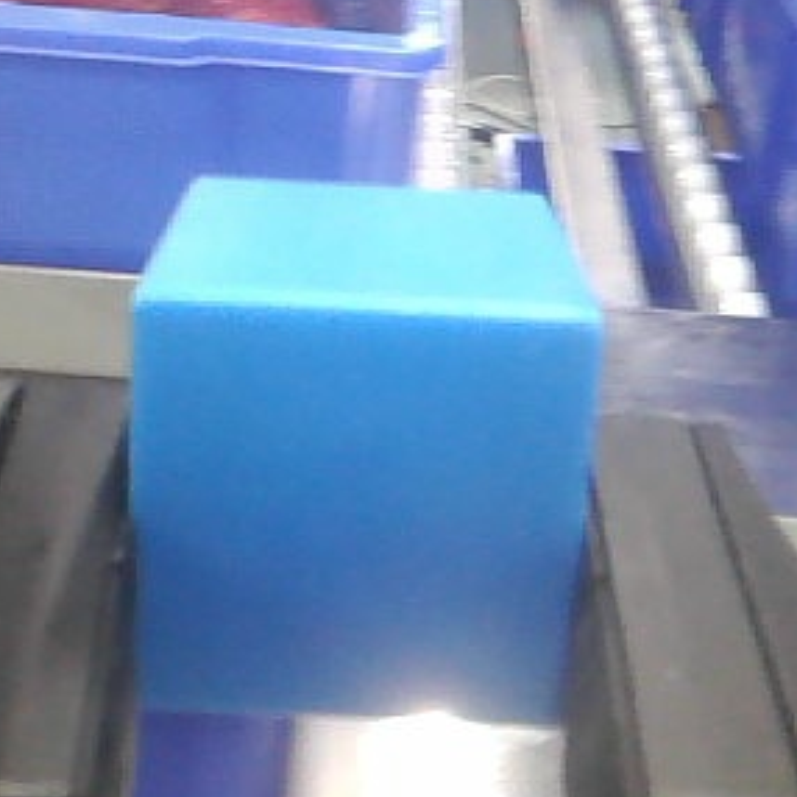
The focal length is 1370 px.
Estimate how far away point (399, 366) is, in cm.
9.9
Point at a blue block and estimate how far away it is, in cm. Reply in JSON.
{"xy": [363, 438], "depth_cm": 10.2}
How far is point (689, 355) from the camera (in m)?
0.63
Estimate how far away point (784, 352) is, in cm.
63.8
